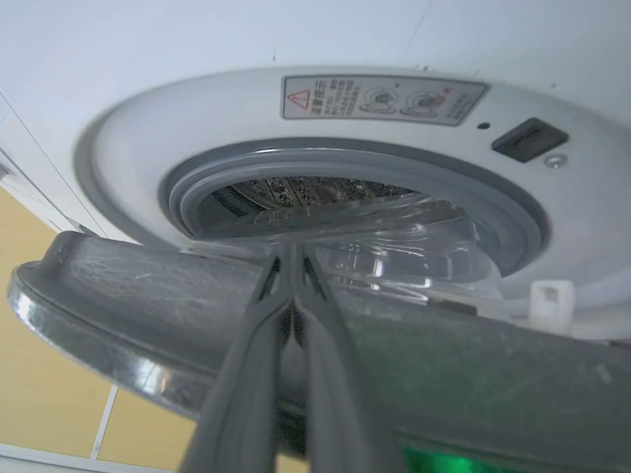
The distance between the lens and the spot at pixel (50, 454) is 799 millimetres.
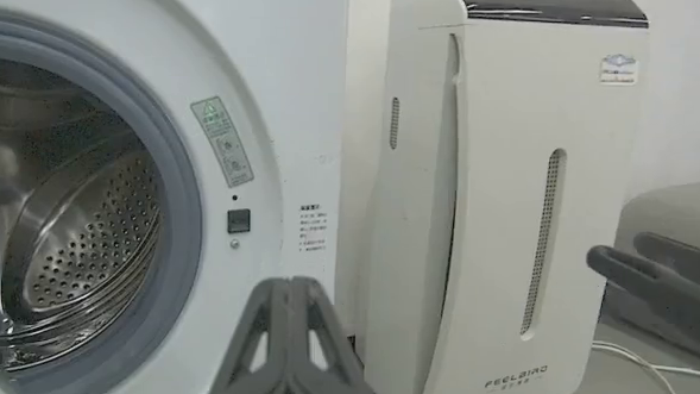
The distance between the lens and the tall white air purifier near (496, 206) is 884 millimetres.
